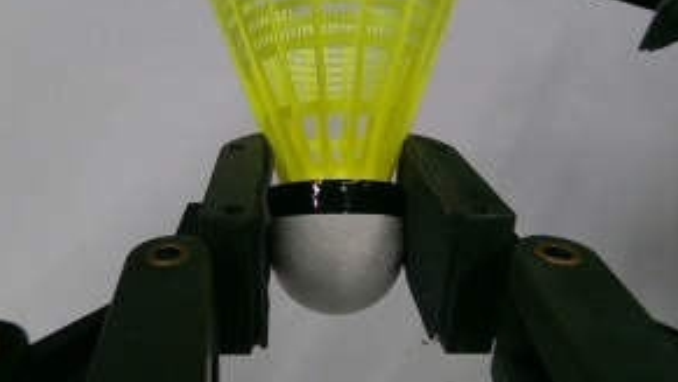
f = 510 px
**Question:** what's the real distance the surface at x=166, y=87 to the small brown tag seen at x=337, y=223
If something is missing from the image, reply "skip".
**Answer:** skip

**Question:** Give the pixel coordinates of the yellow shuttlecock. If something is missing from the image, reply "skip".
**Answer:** x=336, y=47

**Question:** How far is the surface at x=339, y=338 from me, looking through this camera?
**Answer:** From the viewpoint of this photo, the surface at x=339, y=338 is 187mm away.

